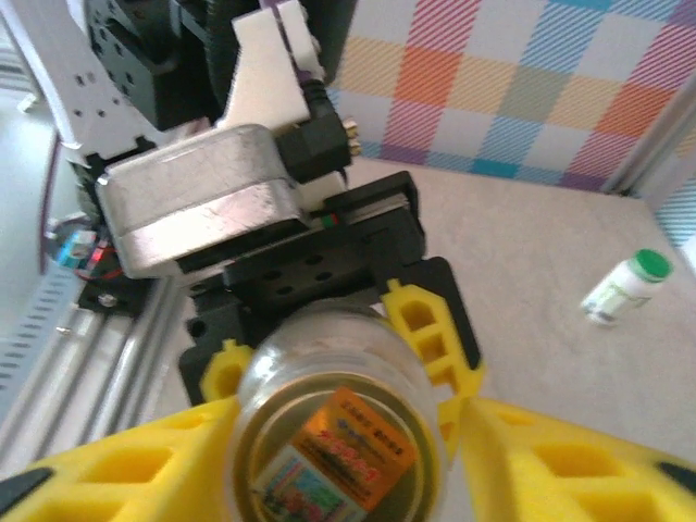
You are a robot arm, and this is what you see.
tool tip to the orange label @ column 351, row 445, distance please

1.9 cm, roughly.

